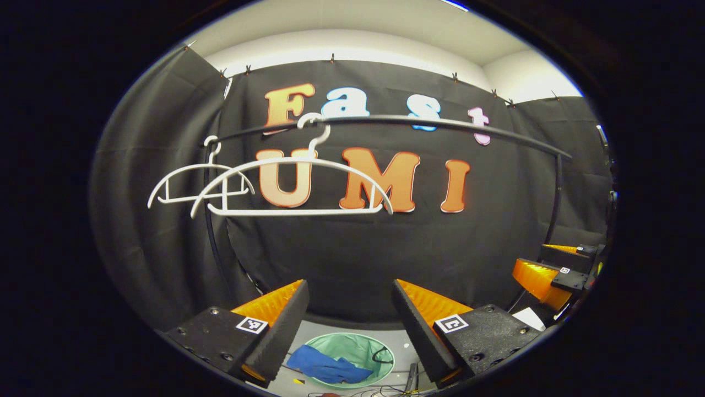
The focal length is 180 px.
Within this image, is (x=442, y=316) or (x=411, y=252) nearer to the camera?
(x=442, y=316)

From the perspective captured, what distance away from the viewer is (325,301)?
0.593m

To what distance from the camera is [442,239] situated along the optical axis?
1.841 ft

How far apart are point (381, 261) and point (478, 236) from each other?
0.415 metres

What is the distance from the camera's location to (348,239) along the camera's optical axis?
0.552 metres

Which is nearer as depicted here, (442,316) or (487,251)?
(442,316)

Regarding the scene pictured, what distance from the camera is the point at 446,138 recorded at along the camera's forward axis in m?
0.499

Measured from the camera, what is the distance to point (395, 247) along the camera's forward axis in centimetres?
56.5

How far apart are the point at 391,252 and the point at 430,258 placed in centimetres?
15.6

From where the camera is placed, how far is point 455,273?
1.920 feet

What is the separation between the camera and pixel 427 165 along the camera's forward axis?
0.517 meters

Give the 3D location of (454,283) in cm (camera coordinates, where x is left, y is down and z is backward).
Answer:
(-44.5, 41.4, -59.3)

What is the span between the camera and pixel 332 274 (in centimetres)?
57.6

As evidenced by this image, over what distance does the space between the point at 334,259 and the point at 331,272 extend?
60mm

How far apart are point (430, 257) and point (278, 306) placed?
60.3 centimetres

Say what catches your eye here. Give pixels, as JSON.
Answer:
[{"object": "blue clothes", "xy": [329, 368]}, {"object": "dark rail", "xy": [418, 122]}, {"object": "pale green laundry hamper", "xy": [353, 349]}]

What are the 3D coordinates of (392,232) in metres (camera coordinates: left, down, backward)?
(-0.134, 0.124, -0.556)
